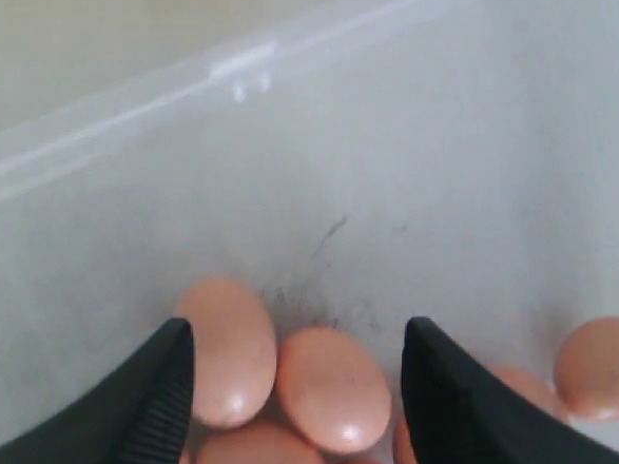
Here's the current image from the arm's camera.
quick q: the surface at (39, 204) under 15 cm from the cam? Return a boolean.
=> false
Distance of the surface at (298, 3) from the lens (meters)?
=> About 0.257 m.
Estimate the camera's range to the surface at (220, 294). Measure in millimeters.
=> 202 mm from the camera.
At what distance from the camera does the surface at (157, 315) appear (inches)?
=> The surface at (157, 315) sits about 9.3 in away.
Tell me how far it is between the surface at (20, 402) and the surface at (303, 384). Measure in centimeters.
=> They're about 11.8 cm apart.
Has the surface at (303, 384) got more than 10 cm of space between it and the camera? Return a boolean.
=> true
